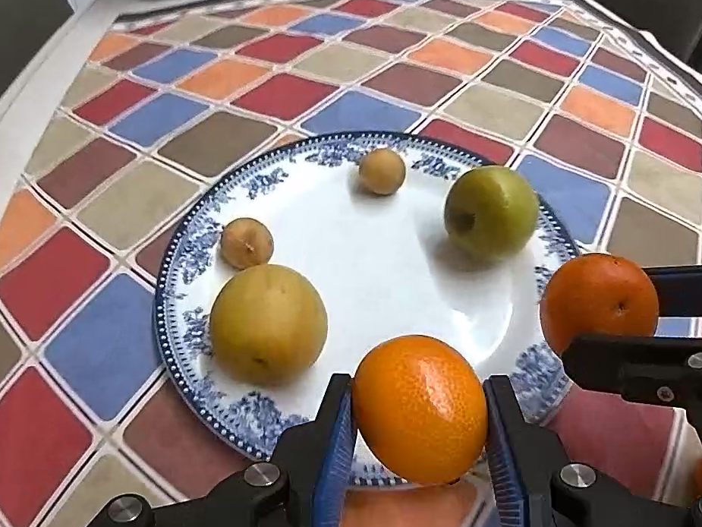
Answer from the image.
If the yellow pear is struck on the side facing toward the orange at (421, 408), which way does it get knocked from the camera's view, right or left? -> left
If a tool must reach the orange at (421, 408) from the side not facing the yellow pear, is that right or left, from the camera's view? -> right
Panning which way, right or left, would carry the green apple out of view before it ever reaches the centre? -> left
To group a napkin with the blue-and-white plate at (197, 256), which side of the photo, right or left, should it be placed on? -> left
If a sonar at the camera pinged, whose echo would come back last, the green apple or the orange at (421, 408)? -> the green apple
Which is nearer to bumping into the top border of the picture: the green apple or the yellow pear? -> the green apple
